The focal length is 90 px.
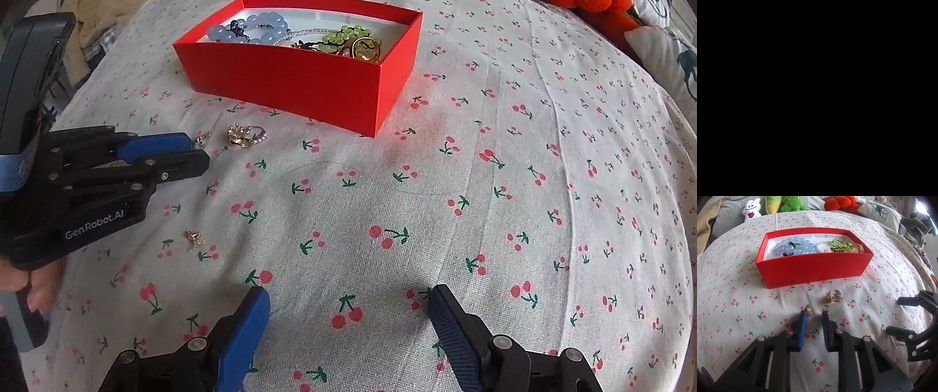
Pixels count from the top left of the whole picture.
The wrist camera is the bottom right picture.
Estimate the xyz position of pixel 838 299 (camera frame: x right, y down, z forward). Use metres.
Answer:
(0.036, 0.013, 0.131)

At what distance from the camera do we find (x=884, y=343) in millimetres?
89

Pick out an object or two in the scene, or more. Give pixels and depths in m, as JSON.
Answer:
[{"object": "red cardboard box", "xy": [811, 271], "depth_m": 0.128}, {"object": "small gold charm", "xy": [809, 310], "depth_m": 0.122}, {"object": "cherry-print bedspread", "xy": [742, 301], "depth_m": 0.110}]

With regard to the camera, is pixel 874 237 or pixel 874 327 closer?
pixel 874 327

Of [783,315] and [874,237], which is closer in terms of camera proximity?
[783,315]

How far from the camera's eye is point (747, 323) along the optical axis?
9.7 cm

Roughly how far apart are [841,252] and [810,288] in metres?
0.070

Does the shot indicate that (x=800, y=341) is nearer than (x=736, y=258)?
Yes

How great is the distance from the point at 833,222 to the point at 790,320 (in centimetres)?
38.6

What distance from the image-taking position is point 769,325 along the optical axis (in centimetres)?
10.2

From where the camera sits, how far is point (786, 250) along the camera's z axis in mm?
106

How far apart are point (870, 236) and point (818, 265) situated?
1.198ft

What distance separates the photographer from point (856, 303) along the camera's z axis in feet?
0.420

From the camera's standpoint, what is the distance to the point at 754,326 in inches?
3.81

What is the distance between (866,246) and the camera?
13.3 centimetres

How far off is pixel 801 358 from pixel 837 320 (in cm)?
6.7

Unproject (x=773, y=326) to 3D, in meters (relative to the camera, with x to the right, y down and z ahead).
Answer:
(-0.051, 0.044, 0.102)

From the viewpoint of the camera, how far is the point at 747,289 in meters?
0.124
